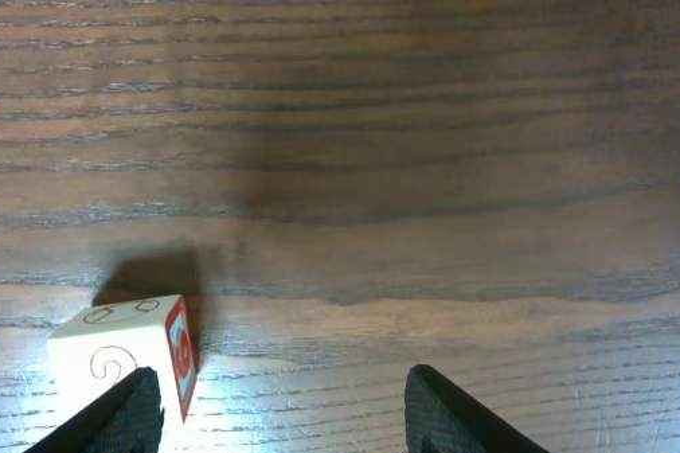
Query: teleop check: sideways distance from claw to the block located at <122, 336>, in millimetres?
Result: 40 to the left
Query: How far is the block located at <122, 336> displaced vertically from the end effector's aim, in the end effector frame, in millimetres?
Result: 2 up
